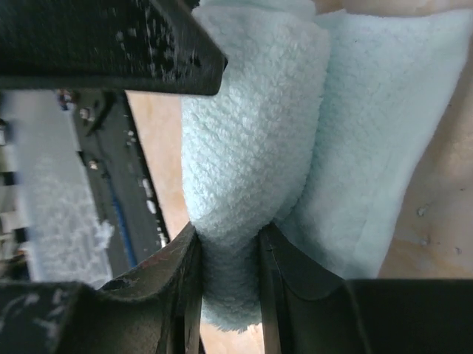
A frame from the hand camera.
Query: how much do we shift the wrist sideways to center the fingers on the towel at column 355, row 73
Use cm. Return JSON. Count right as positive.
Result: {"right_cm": 4.2}
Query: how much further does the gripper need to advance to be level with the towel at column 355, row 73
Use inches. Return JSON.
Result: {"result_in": 0.7}
